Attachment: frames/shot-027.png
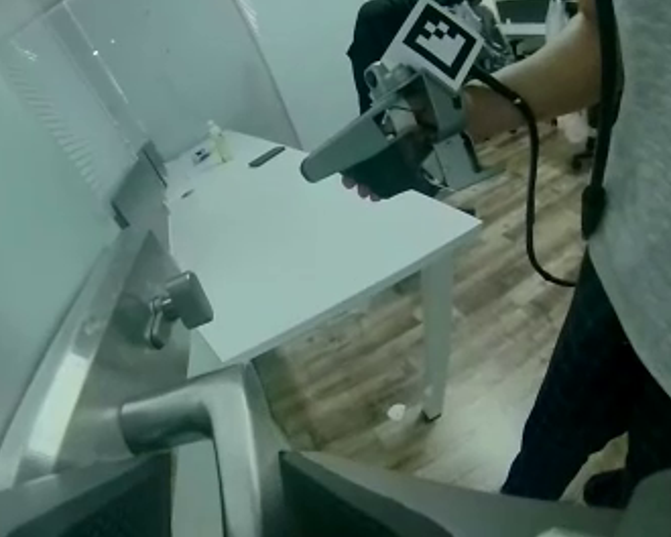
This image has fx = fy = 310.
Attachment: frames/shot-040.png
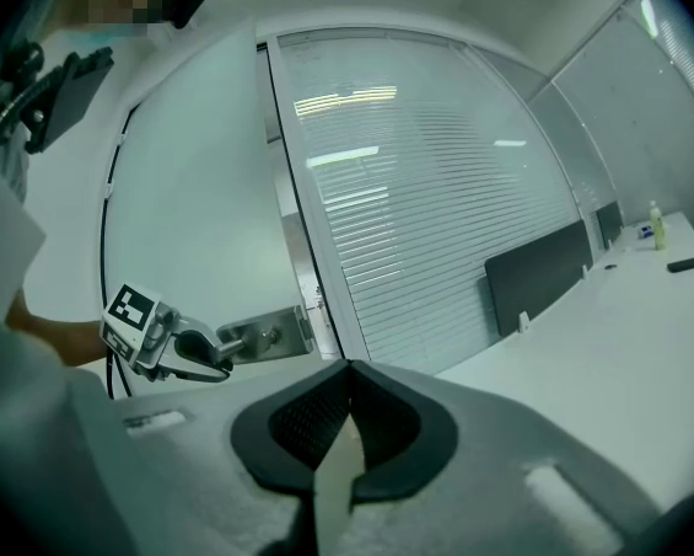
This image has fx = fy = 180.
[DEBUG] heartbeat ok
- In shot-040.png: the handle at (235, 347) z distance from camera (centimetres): 25
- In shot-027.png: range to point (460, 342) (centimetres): 116
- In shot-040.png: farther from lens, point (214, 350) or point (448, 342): point (448, 342)
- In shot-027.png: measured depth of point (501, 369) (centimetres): 104
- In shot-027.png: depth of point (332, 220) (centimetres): 69
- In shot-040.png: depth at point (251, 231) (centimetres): 45
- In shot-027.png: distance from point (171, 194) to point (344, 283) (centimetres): 118
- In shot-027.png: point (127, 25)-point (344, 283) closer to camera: point (344, 283)
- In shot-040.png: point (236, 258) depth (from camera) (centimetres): 45
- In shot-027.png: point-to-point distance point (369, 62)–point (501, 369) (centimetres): 140
